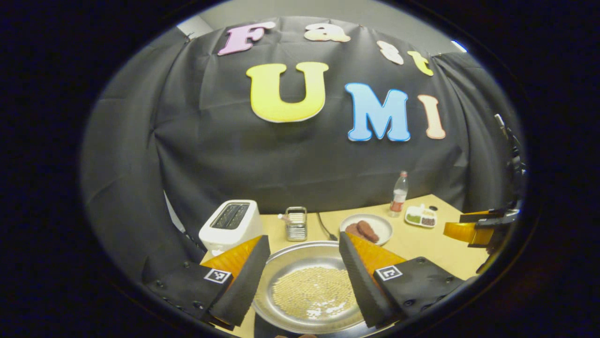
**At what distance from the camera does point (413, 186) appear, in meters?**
0.688 m

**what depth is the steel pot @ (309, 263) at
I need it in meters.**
0.322 m

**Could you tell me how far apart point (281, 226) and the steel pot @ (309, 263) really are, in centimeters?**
29.0 cm

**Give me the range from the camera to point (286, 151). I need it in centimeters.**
60.5 cm

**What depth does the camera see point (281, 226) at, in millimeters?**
593 mm

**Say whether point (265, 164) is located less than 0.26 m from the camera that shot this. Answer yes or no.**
no

